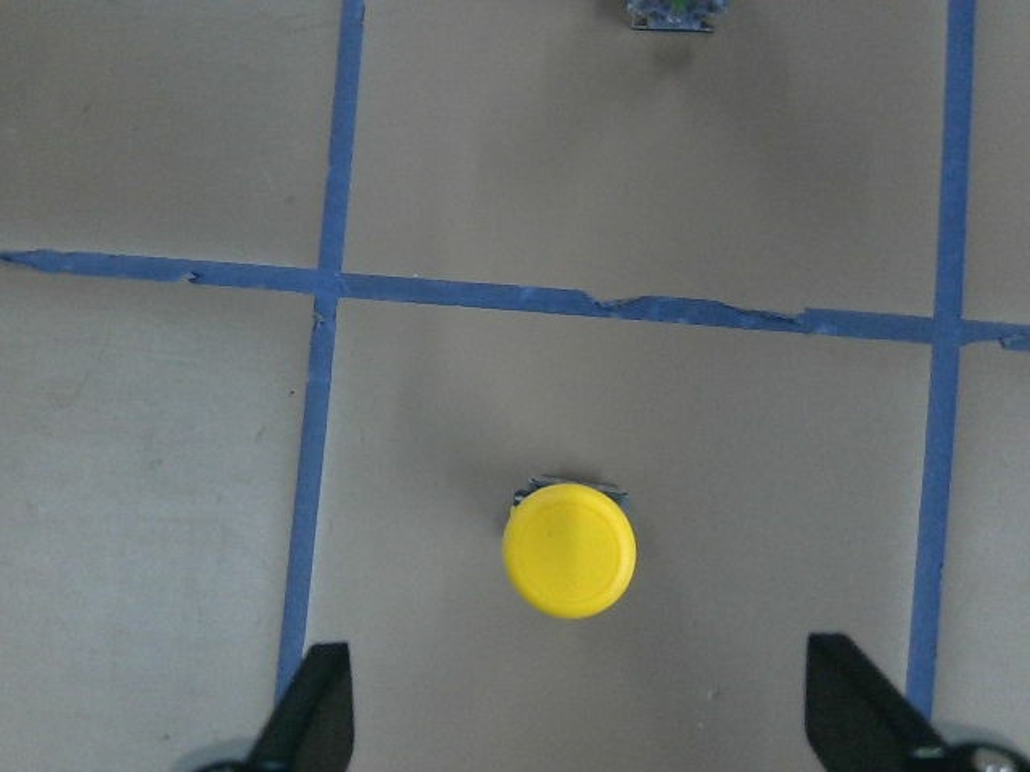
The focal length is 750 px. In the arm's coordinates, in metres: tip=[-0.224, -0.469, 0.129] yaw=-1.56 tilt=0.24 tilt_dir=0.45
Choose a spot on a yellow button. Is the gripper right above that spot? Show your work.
Yellow button: pixel (570, 546)
Where the gripper would land: (583, 587)
Error right in the image ≈ -0.004 m
Error up in the image ≈ 0.013 m
Image right, in the arm's axes = (cos(yaw), sin(yaw)) = (cos(-1.56), sin(-1.56)) = (0.011, -1.000)
Image up, in the arm's axes = (-sin(yaw), cos(yaw)) = (1.000, 0.011)
Move = error right × image right + error up × image up = -0.004 × (0.011, -1.000) + 0.013 × (1.000, 0.011) = (0.013, 0.004) m
New position = tip + move = (-0.224, -0.469) + (0.013, 0.004) = (-0.211, -0.465) m
Length of the move = √(0.013² + 0.004²) = 0.014 m
Lined up (within 0.02 m)? 0.014 < 0.02, so yes
